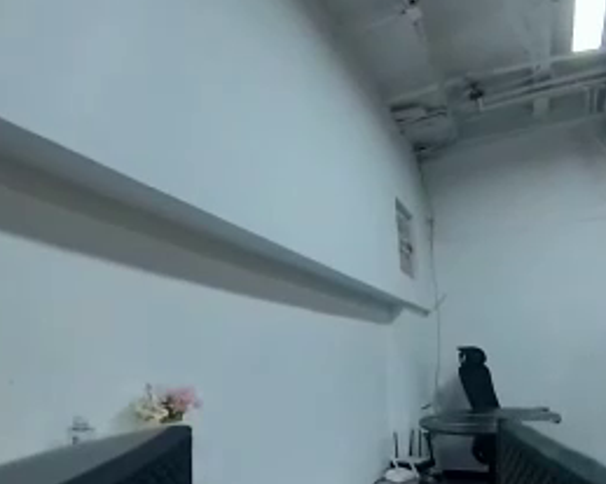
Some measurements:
**I'm trying to figure out if the point at x=464, y=164 or the point at x=347, y=253 is closer to the camera. Which?**
It's the point at x=347, y=253.

**Camera distance of the point at x=345, y=480?**
1.56 meters or so.

**Need to know how much deeper the point at x=375, y=115 is than the point at x=291, y=410.**
Around 1.12 meters deeper.

**please estimate depth for the point at x=97, y=415**
Approximately 0.72 meters.

**Tell me the distance from the viewpoint to the point at x=52, y=307.**
0.70 meters or so.

**How far do you reckon the point at x=291, y=410 is from the point at x=375, y=115?**
Around 2.05 meters, point to point.

**How far is the point at x=97, y=415 located from the point at x=345, y=480?**
Around 1.35 meters.

